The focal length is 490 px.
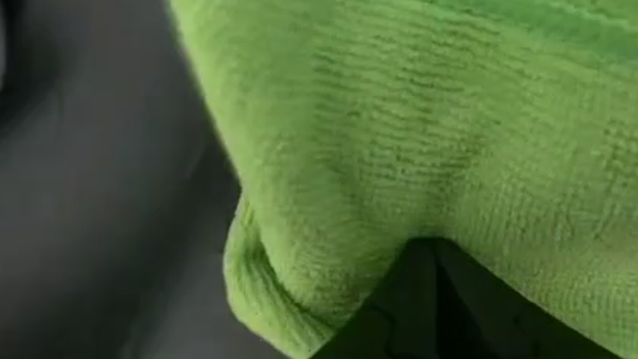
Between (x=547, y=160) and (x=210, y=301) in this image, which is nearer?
(x=547, y=160)

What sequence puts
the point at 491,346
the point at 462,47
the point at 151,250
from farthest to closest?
the point at 151,250, the point at 462,47, the point at 491,346

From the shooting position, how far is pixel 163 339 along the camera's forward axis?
14.8 cm

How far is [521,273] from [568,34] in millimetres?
49

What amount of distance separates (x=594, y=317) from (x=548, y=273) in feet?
0.052

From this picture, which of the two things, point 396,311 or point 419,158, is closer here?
point 396,311

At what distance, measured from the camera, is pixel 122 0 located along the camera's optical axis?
0.110 m

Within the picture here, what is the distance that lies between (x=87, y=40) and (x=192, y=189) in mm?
40

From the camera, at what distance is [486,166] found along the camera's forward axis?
0.092 m

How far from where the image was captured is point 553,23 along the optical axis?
0.082 meters

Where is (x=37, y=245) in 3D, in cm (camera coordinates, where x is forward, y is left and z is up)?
(13.9, 7.3, -1.7)

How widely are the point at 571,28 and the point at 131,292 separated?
0.126m

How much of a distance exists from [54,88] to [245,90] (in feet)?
0.172

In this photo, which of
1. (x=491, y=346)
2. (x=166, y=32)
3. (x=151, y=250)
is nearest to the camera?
(x=491, y=346)

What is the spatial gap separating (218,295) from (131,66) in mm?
63

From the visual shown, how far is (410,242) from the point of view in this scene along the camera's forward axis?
0.103 m

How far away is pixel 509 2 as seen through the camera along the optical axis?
0.083 meters

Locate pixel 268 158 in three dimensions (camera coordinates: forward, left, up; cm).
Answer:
(9.8, 0.9, 0.4)

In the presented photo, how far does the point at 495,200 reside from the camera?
0.307 ft

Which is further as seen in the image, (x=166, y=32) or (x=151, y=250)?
(x=151, y=250)

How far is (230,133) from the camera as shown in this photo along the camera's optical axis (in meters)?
0.099

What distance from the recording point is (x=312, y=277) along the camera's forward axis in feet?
0.349

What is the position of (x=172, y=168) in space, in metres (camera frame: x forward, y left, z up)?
(0.125, 0.035, 0.003)
